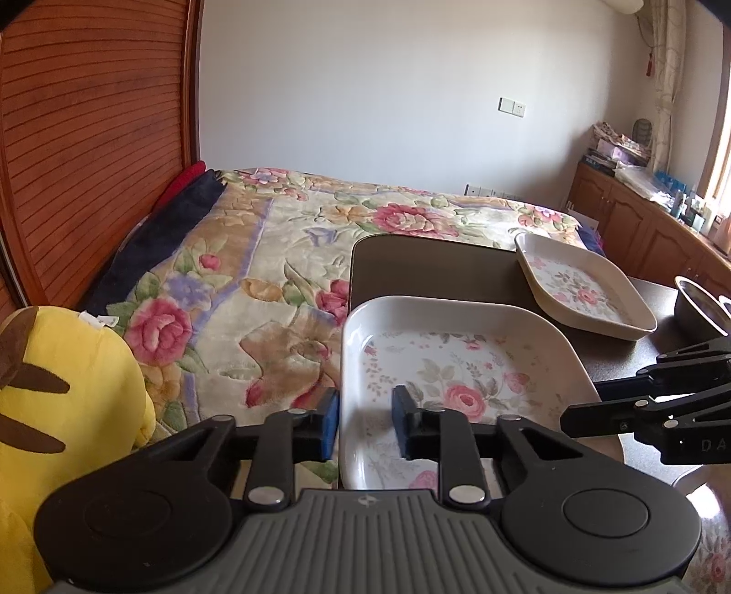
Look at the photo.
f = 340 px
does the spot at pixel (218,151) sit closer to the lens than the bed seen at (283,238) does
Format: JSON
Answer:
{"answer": false}
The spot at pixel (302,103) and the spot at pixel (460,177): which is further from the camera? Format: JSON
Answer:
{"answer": "spot at pixel (460,177)"}
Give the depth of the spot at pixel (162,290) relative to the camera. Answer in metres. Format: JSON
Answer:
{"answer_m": 0.503}
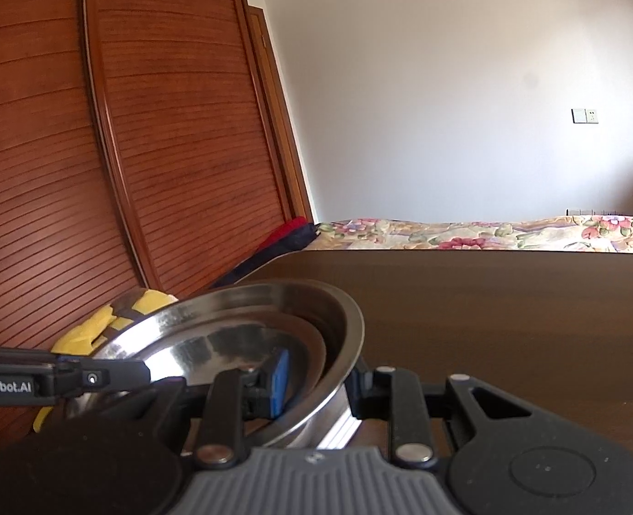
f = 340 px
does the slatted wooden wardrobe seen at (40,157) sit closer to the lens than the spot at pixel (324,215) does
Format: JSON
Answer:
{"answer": true}
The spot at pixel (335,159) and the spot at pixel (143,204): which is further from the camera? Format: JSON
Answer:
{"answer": "spot at pixel (335,159)"}
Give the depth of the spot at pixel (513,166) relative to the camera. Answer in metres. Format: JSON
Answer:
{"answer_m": 1.713}
